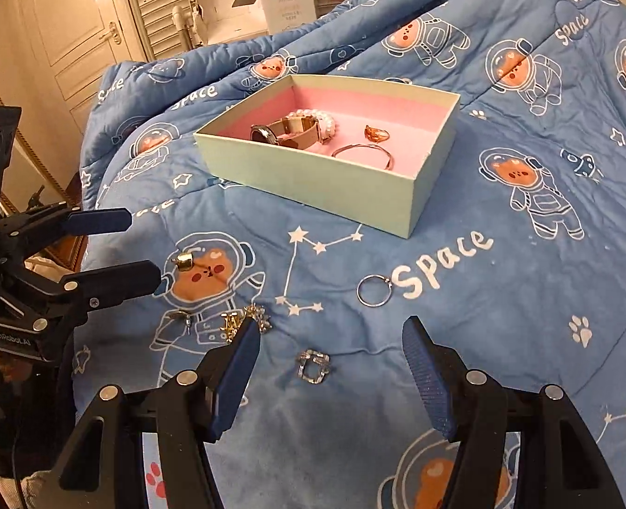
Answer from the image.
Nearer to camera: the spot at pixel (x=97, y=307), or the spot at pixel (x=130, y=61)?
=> Should be the spot at pixel (x=97, y=307).
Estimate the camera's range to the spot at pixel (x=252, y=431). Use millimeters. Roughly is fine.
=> About 117 mm from the camera.
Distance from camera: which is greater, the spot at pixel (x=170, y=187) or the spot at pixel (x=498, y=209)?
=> Probably the spot at pixel (x=170, y=187).
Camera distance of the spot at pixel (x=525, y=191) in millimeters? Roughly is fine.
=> Close to 183 mm.
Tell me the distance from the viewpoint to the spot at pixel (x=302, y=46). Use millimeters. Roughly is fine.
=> About 326 mm.
